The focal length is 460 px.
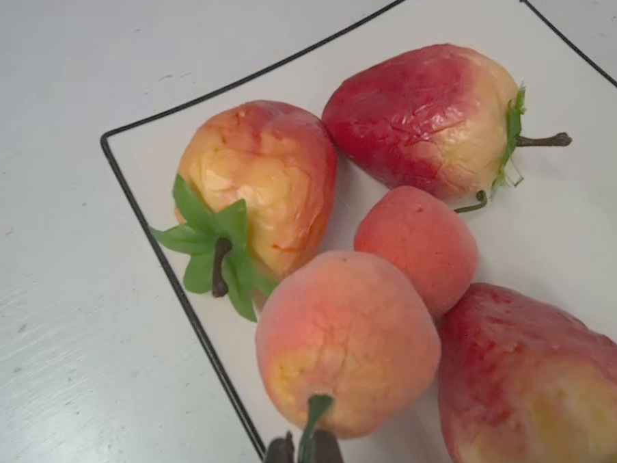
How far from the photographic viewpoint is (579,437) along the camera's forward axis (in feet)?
0.39

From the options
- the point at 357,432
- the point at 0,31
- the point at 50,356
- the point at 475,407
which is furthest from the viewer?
the point at 0,31

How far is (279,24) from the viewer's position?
245 millimetres

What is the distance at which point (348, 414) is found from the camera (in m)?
0.10

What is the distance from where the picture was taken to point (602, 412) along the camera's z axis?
4.80 inches

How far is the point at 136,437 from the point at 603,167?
222 mm

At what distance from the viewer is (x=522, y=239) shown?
201 mm

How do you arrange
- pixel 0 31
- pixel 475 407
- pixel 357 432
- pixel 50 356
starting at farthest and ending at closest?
pixel 0 31 → pixel 50 356 → pixel 475 407 → pixel 357 432

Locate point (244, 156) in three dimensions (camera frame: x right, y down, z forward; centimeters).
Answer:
(-2.1, -2.3, 14.7)

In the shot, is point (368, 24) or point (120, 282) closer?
point (120, 282)

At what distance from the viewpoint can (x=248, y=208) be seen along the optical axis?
0.14 m

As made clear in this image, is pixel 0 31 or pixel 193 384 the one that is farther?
pixel 0 31

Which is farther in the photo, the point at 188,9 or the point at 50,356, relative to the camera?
the point at 188,9

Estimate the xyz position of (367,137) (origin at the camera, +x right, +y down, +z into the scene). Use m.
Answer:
(0.022, -0.035, 0.178)

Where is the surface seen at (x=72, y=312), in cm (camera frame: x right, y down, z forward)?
(-9.2, 3.0, 17.4)

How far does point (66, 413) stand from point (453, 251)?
0.473 ft

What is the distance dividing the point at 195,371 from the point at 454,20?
0.22 meters

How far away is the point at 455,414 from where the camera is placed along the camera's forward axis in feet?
0.46

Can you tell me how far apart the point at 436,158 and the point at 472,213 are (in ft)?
0.14

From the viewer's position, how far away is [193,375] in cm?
16.9

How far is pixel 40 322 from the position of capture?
171 mm

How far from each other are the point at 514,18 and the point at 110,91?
0.725 feet
